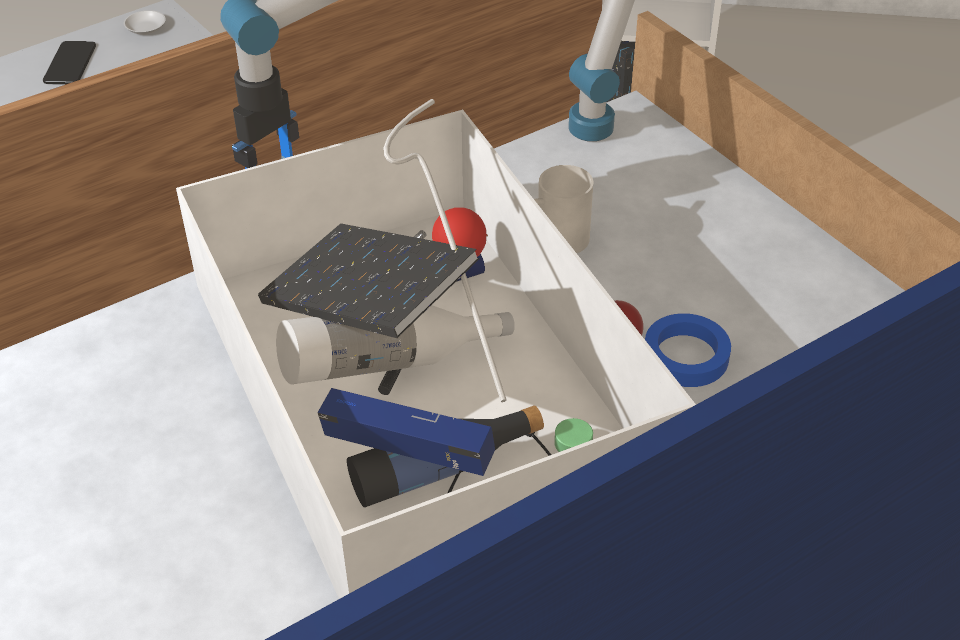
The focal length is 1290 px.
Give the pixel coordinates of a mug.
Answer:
(571, 208)

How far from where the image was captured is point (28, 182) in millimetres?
1693

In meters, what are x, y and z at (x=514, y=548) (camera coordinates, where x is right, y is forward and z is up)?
(0.023, 0.848, -0.150)

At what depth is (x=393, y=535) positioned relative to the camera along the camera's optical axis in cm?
128.0

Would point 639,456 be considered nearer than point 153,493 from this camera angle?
Yes

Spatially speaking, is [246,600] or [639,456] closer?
[639,456]

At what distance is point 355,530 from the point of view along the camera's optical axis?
4.100 ft

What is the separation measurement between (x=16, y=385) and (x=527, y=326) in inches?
25.76

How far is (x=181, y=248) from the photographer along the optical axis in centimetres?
190.5

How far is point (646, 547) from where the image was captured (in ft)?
3.149

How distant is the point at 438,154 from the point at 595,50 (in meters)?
0.307

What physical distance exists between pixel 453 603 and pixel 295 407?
0.779 m

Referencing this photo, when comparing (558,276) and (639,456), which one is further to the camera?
(558,276)

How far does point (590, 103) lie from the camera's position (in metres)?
1.951

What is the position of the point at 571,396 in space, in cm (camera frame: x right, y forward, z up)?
(11.4, 160.0, -9.5)

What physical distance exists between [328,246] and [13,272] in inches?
18.50

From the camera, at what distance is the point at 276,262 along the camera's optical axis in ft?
5.849

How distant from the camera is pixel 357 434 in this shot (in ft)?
4.765
